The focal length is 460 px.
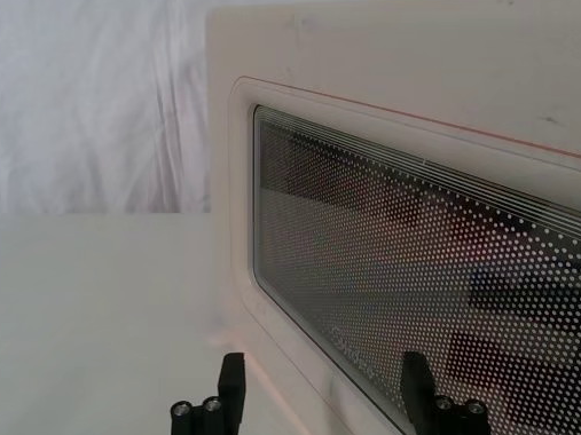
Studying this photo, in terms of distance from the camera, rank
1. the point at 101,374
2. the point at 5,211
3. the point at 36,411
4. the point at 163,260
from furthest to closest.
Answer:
1. the point at 5,211
2. the point at 163,260
3. the point at 101,374
4. the point at 36,411

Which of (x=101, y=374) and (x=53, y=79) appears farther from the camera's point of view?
(x=53, y=79)

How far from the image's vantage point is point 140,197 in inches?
27.04

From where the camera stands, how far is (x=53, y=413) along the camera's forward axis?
1.017 feet

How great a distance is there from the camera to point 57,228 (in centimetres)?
57.4

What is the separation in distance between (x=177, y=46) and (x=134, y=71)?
0.07 m

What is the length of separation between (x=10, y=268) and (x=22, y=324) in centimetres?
10.9

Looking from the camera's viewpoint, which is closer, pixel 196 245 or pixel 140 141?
pixel 196 245

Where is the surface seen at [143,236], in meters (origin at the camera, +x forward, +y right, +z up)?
(0.557, -0.179, -0.023)

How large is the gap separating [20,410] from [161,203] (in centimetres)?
41.1

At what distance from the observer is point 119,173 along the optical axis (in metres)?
0.67

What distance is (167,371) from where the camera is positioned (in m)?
0.35

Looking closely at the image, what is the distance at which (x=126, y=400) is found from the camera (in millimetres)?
322

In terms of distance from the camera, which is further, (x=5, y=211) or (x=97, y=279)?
(x=5, y=211)

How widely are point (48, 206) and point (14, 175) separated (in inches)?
2.47

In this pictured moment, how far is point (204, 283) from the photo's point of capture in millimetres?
460

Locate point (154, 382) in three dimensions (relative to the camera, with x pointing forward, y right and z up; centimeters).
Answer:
(33.7, -10.1, -12.3)

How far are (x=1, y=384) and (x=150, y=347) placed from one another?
10.6 centimetres

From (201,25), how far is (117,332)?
41.6cm

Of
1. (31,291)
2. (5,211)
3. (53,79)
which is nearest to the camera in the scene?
(31,291)

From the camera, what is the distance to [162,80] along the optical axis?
628 mm

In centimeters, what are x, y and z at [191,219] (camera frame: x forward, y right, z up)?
(61.1, -13.2, -0.2)

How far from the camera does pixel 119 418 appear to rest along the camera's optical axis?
12.10 inches
